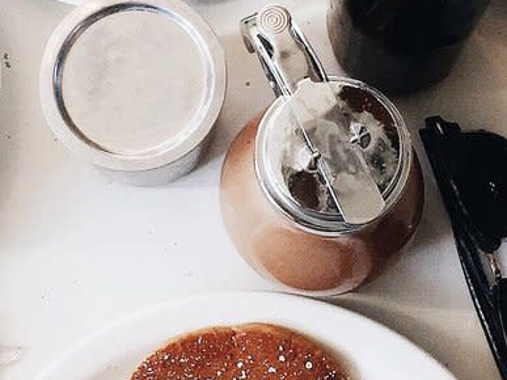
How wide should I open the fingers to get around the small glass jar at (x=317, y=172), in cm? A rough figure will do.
Looks like 8 cm.

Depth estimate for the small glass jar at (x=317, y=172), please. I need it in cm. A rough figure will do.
73 cm, roughly.

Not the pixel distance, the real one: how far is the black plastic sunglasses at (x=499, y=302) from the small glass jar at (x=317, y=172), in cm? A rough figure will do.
About 13 cm.

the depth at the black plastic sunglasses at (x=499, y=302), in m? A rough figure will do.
Depth: 0.82 m.

